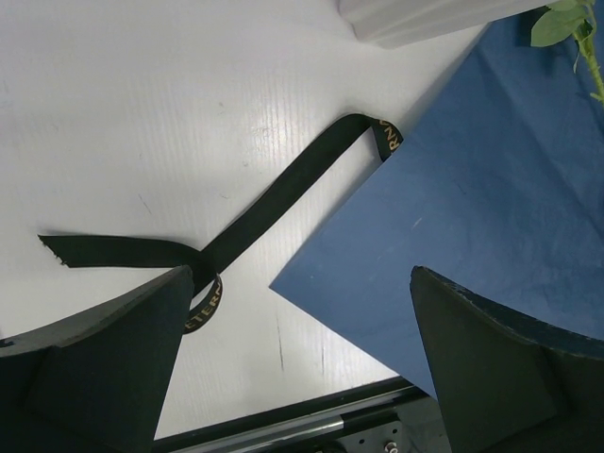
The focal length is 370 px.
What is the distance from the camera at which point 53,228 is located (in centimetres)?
25.8

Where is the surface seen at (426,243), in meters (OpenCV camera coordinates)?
(0.112, 0.011, 0.343)

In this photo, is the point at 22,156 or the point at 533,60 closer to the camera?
the point at 22,156

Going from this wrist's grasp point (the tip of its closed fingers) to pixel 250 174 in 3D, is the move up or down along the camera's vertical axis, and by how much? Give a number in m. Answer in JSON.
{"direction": "up", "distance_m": 0.062}

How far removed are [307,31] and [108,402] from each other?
0.855ft

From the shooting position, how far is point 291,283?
321 millimetres

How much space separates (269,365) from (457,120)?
27.4 cm

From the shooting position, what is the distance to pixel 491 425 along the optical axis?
85mm

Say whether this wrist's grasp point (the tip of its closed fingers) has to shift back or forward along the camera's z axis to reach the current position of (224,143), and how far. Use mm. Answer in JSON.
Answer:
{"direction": "forward", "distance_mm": 123}

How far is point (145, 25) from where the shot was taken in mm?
237

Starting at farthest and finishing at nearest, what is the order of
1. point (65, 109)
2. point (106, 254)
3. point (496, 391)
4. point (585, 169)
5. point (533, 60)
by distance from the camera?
point (585, 169) > point (533, 60) > point (106, 254) > point (65, 109) > point (496, 391)

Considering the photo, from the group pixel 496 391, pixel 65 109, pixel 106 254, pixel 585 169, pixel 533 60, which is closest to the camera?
pixel 496 391

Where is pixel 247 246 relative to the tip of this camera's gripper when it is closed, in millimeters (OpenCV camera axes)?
(-44, -5, 149)

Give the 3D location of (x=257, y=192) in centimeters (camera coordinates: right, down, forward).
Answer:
(-3.7, -3.1, 29.0)

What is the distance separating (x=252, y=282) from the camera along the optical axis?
0.31 metres

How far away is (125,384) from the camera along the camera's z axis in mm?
95

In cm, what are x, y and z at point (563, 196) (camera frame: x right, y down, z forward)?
(26.8, -3.7, 38.0)

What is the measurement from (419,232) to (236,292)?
0.17m

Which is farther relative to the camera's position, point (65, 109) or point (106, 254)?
point (106, 254)

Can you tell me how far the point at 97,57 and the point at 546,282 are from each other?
0.47 metres

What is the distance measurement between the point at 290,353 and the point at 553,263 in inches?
11.97

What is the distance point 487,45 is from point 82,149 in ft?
1.06

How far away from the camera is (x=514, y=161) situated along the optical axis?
347mm

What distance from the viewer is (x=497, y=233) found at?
366 mm

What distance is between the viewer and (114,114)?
0.25m

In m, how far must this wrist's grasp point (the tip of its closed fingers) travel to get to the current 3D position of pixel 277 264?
0.17
